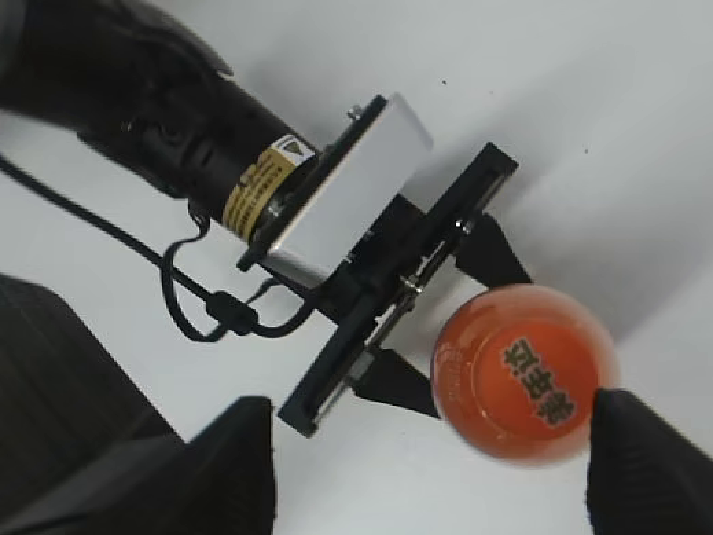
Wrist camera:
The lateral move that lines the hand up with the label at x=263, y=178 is 6.9cm left.
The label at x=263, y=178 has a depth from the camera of 28.6cm.
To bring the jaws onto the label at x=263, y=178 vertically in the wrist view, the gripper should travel 0.4cm up.
